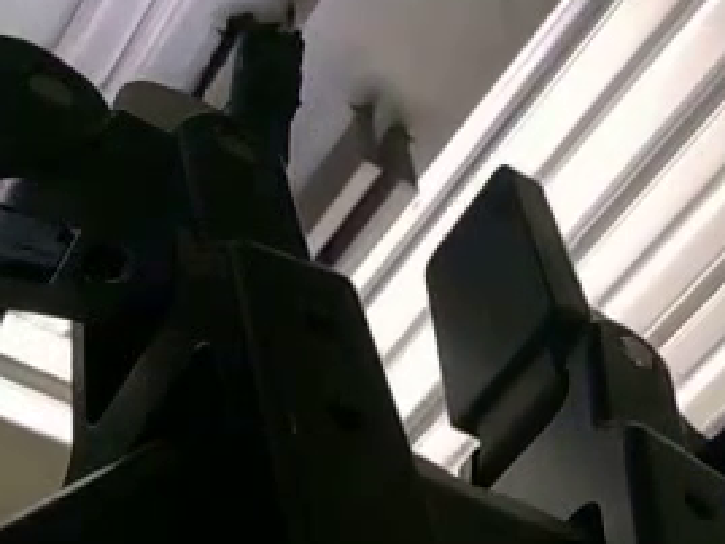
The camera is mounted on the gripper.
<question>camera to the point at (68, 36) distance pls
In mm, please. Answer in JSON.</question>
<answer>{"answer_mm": 223}</answer>
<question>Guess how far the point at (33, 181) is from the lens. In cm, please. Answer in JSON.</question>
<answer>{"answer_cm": 10.2}</answer>
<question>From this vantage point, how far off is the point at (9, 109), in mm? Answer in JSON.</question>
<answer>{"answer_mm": 99}</answer>
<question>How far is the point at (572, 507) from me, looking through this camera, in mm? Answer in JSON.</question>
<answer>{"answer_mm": 104}</answer>
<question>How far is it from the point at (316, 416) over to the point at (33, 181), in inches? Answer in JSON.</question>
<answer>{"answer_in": 1.6}</answer>
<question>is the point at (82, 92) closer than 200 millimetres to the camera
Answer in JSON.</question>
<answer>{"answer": true}</answer>
